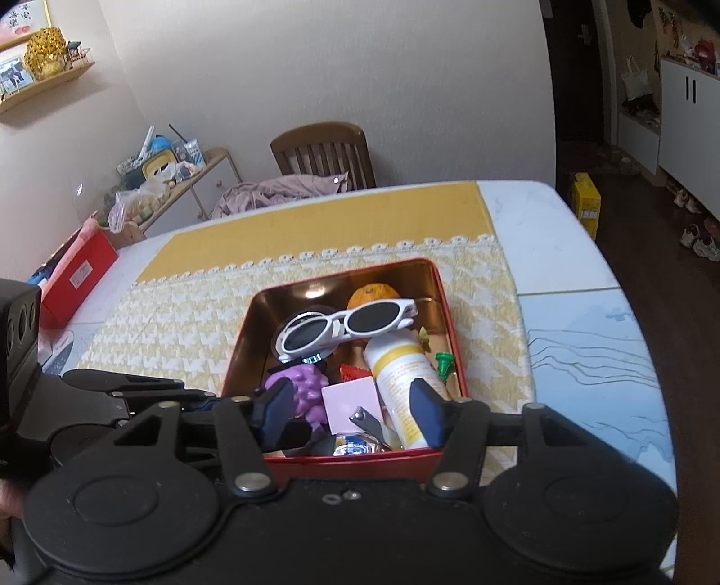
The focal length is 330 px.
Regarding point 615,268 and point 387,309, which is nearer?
point 387,309

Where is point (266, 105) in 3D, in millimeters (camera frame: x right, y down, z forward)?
(-330, -769, 1084)

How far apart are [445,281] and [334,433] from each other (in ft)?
0.697

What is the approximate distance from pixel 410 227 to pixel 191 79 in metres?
1.212

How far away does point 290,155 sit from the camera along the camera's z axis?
1.212 metres

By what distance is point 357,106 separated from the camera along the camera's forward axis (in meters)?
1.052

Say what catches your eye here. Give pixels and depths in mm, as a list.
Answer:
- nail clipper [367,420]: 233 mm
- chair [324,152]: 1151 mm
- red box [78,279]: 661 mm

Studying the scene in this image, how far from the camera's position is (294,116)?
1105 millimetres

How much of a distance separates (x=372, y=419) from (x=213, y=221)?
2.080 ft

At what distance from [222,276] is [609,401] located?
53.0 centimetres

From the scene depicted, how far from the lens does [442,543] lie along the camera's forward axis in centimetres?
4.2

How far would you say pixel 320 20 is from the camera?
828 millimetres

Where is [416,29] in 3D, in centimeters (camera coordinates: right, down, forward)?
(21.0, -92.3, 81.1)

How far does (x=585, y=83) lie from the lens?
1747 mm

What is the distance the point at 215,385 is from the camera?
1.127ft

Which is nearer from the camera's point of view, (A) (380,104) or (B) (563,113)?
(A) (380,104)

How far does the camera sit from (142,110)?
108.7 cm

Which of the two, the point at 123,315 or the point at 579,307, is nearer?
the point at 579,307
